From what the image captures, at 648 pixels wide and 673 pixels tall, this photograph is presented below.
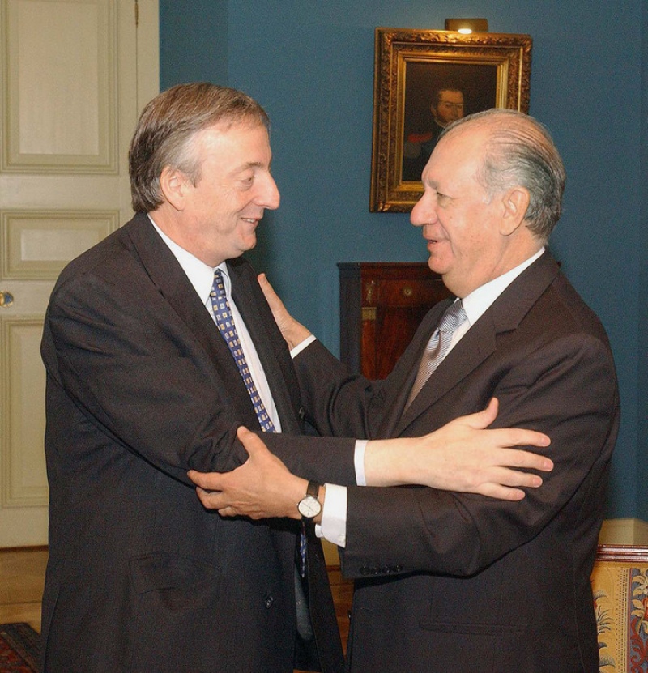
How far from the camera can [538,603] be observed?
6.77 ft

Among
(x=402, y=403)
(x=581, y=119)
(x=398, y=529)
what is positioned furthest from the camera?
(x=581, y=119)

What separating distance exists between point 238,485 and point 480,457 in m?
0.50

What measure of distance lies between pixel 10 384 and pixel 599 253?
11.6 feet

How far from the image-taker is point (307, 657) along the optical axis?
2.59m

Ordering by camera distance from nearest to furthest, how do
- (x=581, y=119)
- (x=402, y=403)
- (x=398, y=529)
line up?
(x=398, y=529) < (x=402, y=403) < (x=581, y=119)

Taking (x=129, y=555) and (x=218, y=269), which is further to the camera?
(x=218, y=269)

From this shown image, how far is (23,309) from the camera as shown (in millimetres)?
5934

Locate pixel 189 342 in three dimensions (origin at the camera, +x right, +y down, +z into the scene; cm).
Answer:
(-29, 1, 216)

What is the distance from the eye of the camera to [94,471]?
2.18 meters

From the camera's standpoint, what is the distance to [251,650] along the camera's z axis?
2188 mm

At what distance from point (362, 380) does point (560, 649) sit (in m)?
1.02

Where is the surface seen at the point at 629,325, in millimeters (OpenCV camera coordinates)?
(1777, -61, 5832)

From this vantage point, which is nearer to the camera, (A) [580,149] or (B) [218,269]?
(B) [218,269]

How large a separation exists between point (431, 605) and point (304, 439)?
0.45m

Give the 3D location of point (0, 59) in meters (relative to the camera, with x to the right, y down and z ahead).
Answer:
(-1.89, -1.62, 5.86)

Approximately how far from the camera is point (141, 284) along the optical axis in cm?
217

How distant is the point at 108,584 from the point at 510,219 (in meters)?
1.18

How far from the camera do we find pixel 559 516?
209 centimetres

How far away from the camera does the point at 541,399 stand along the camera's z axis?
2.02 m

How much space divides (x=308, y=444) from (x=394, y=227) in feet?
11.0

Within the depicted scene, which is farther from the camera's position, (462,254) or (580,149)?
(580,149)

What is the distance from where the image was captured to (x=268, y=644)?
224 cm
